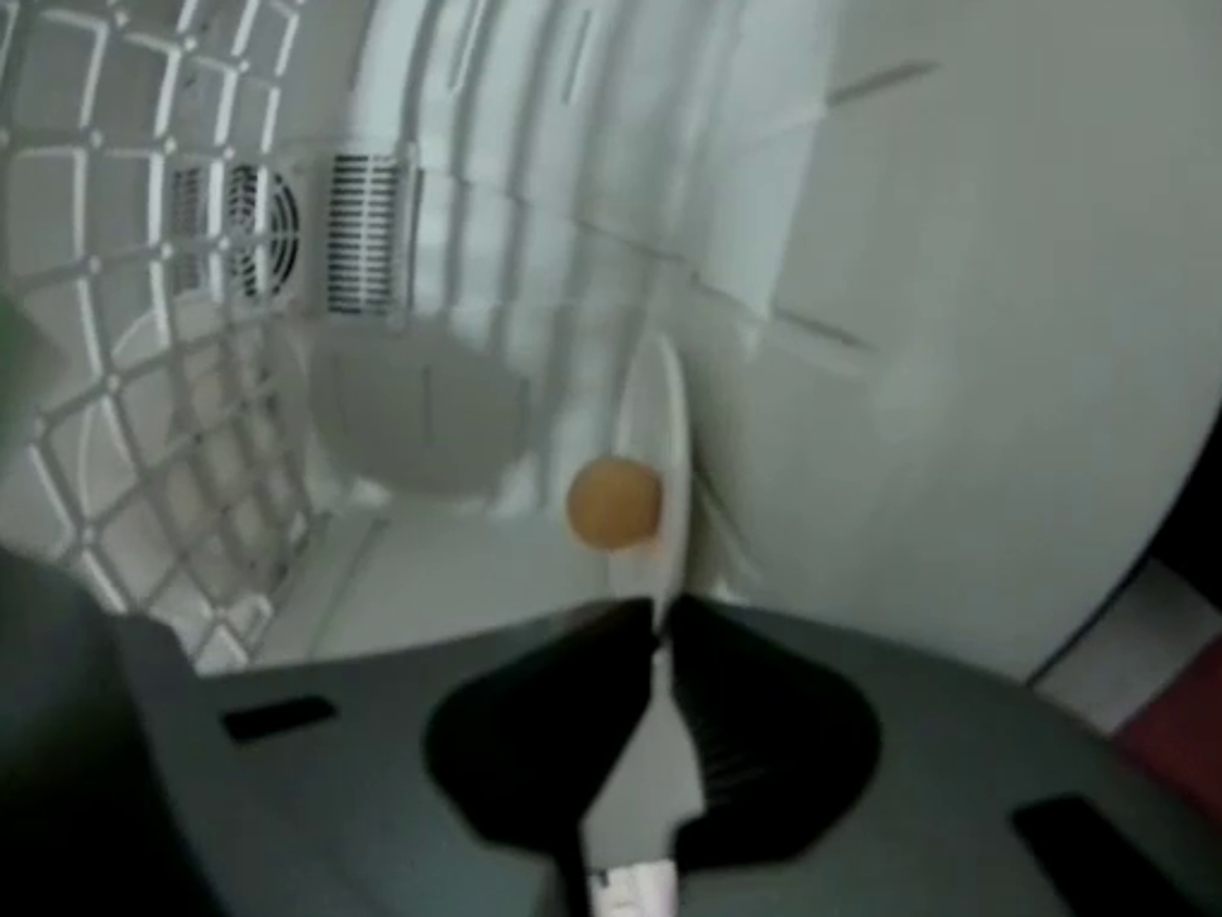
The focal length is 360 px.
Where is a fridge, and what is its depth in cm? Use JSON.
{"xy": [484, 181], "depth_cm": 15.0}
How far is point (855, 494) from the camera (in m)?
0.07
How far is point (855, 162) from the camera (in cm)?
6.8
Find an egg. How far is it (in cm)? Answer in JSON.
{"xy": [614, 504], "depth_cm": 13.7}
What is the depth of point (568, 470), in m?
0.23
